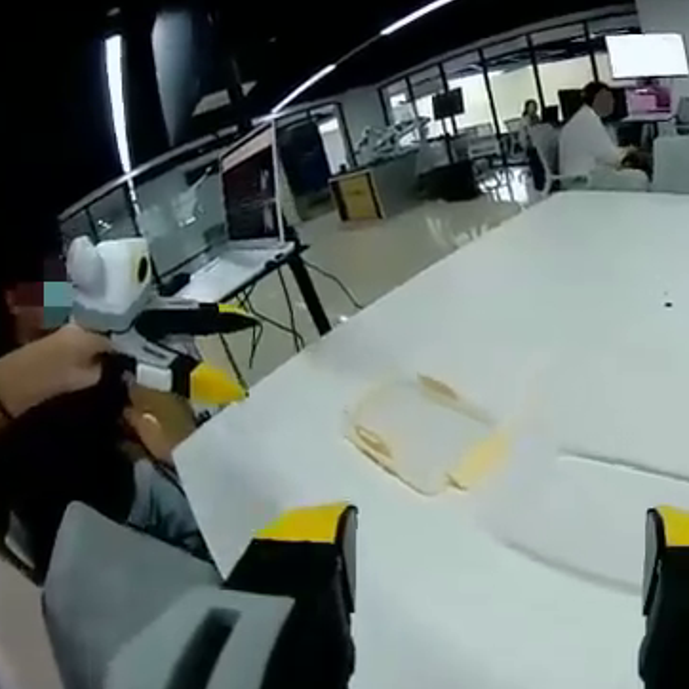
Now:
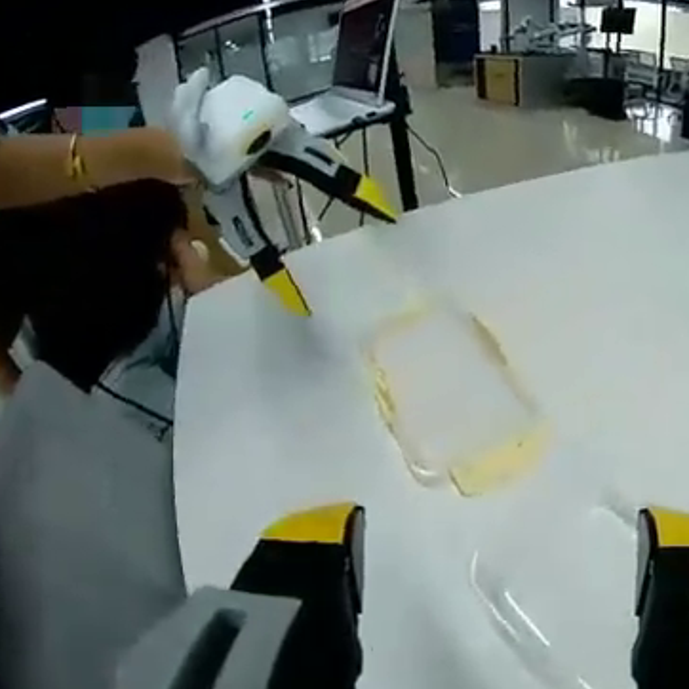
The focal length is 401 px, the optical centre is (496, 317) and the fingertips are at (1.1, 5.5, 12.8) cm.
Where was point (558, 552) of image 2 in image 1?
[546, 495]
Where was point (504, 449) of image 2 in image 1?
[477, 452]
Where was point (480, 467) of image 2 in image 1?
[465, 468]
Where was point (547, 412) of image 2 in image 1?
[500, 417]
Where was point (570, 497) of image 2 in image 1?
[538, 460]
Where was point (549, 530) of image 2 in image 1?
[532, 485]
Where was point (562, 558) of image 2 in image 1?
[551, 498]
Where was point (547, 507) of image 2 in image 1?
[524, 472]
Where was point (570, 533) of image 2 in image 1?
[548, 481]
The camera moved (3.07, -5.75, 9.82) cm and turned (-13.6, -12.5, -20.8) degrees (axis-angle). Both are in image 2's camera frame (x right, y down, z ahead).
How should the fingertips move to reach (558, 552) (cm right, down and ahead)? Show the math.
In image 1: (546, 495)
Lens distortion: too large to triangulate
Estimated depth ~ 21.7 cm
Right of the camera ~ 3.9 cm
Down from the camera ~ 14.7 cm
From the fingertips = (right, down, depth) - fingertips = (3.9, 14.7, 21.7) - (1.1, 5.5, 12.8) = (2.8, 9.2, 8.9) cm
Between the fingers? no
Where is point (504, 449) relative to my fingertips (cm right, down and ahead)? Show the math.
In image 1: (477, 452)
Lens distortion: small
With the camera's turn undone = (477, 452) rotated by (13.6, 12.5, 20.8) degrees = (534, 355)
Disparity in y = 355 - 449 = -94 px
Pixels from centre = 355 - 317 = 38 px
Depth = (focal length * move down - pixels from centre * move ahead) / disparity = (401 * (-5.75) - 38 * 9.82) / (-94) = (-2305.75 - 373.16) / (-94) = -2678.91 / (-94) = 28.5 cm
Right of the camera ~ 0.6 cm
Down from the camera ~ 9.8 cm
From the fingertips = (right, down, depth) - fingertips = (0.6, 9.8, 28.5) - (1.1, 5.5, 12.8) = (-0.5, 4.3, 15.7) cm
Between the fingers? no
